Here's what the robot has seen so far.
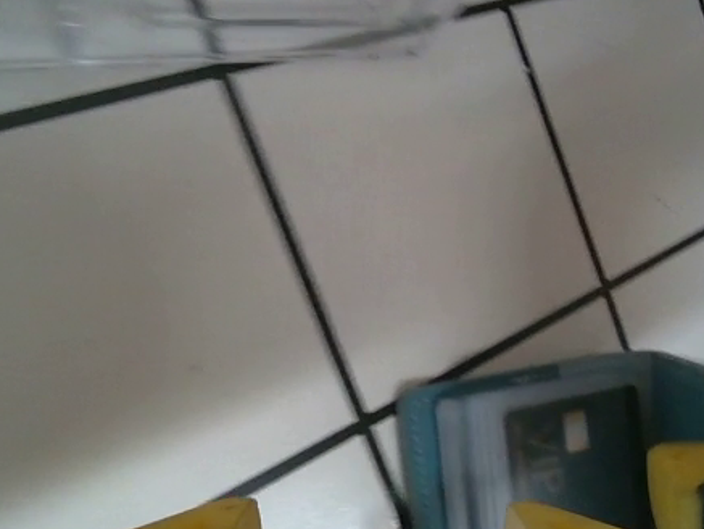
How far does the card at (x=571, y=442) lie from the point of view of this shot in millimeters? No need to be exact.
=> 187
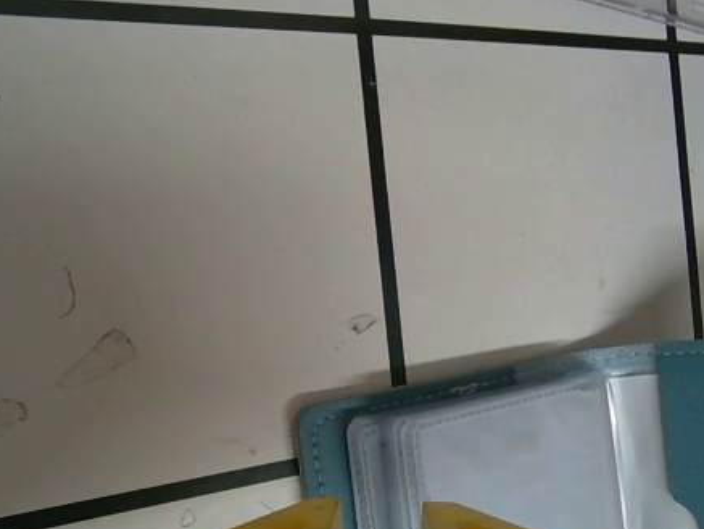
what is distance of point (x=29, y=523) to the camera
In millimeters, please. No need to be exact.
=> 123
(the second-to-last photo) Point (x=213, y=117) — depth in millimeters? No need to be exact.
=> 164
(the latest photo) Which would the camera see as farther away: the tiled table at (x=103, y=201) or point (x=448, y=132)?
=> point (x=448, y=132)
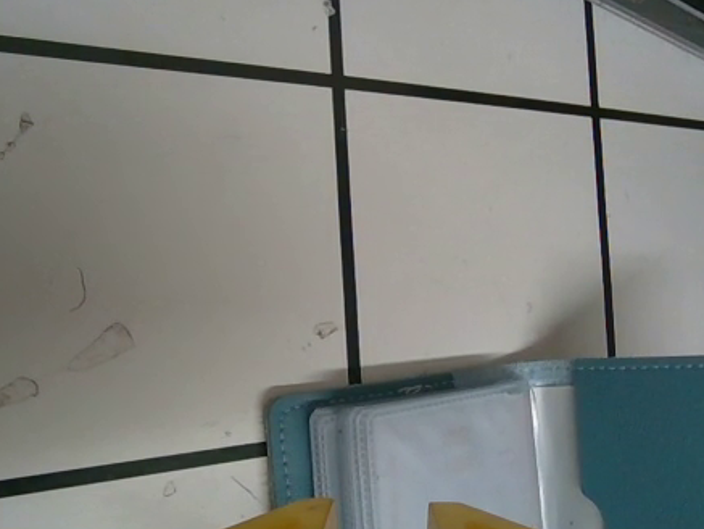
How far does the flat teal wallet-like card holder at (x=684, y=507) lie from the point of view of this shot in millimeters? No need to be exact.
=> 174
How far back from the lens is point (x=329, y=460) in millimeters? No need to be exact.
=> 162
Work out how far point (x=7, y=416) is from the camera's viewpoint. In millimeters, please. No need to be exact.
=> 143
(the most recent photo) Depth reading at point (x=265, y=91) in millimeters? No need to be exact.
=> 175
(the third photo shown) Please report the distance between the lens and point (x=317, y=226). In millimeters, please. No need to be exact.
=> 178
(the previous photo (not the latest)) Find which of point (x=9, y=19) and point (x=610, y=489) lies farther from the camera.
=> point (x=610, y=489)
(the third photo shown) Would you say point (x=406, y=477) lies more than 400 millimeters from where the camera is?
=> nope
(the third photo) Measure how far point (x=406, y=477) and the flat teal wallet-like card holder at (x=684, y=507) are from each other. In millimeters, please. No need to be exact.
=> 82
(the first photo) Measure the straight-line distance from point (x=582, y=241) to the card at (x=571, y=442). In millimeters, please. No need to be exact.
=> 67
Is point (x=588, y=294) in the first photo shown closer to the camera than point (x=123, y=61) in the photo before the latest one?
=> nope
